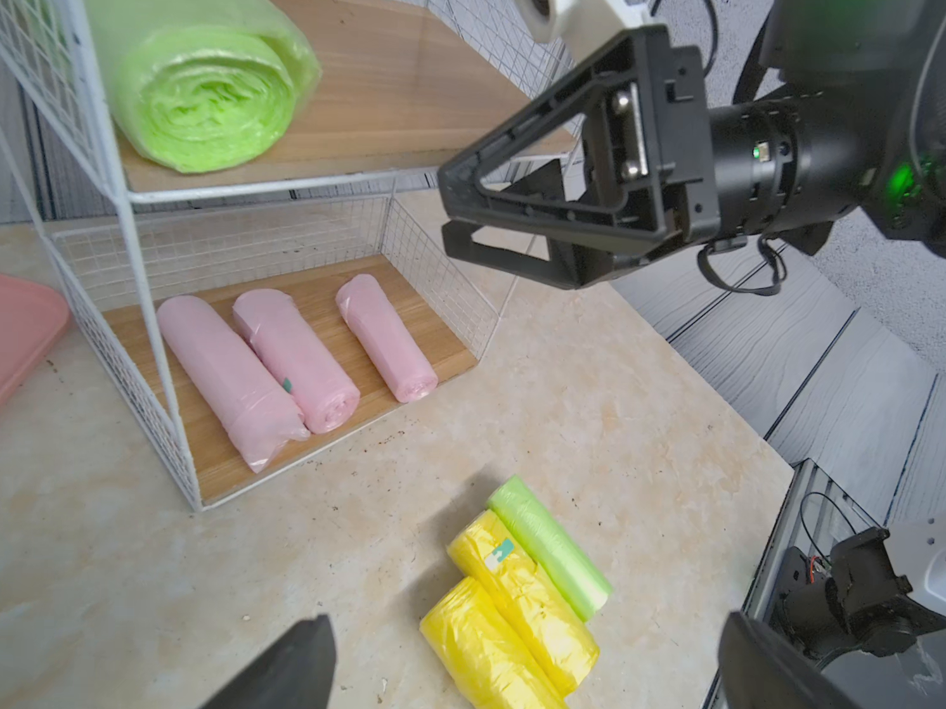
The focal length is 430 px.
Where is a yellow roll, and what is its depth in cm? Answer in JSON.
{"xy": [494, 670], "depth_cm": 29.0}
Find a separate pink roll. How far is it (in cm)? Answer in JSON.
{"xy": [362, 302], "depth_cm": 41.6}
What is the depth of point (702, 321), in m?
0.741
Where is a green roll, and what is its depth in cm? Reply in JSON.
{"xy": [536, 530], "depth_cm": 36.4}
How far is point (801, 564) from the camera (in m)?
0.522
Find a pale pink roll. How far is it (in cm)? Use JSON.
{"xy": [257, 413], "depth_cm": 31.0}
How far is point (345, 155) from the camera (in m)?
0.197
